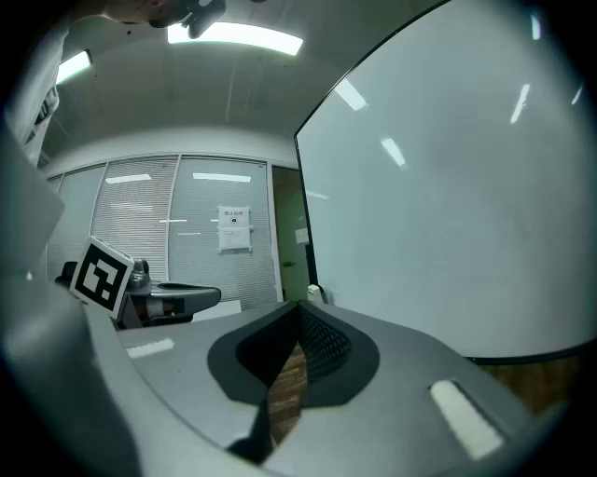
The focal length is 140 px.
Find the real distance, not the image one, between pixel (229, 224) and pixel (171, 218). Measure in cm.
61.1 cm

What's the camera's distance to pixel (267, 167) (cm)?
164.1 cm

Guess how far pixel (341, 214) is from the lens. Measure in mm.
419 mm

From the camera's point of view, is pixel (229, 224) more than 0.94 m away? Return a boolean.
True

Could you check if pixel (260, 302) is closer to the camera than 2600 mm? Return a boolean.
True

